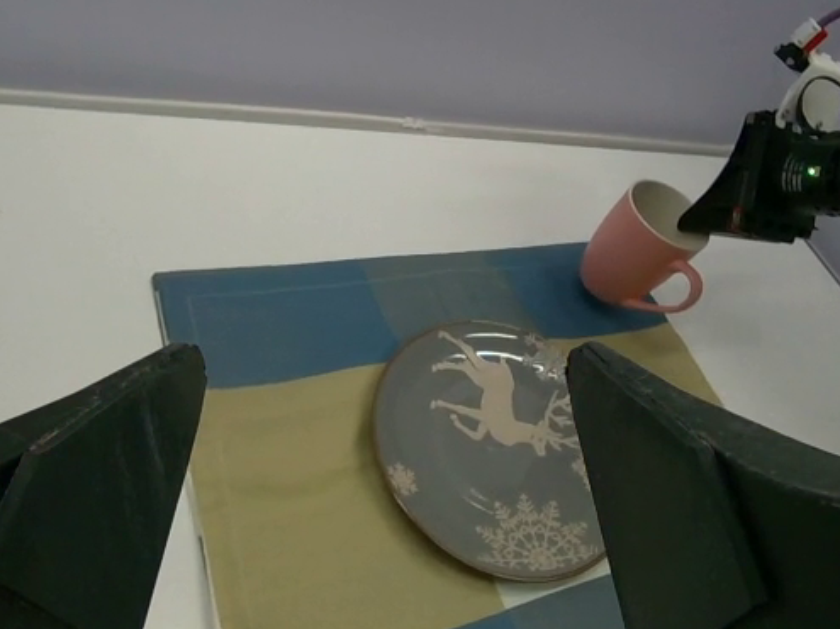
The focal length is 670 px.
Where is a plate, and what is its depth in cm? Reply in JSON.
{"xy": [481, 458], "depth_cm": 49.6}
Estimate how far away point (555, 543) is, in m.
0.46
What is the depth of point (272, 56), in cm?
66.5
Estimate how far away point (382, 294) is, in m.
0.58
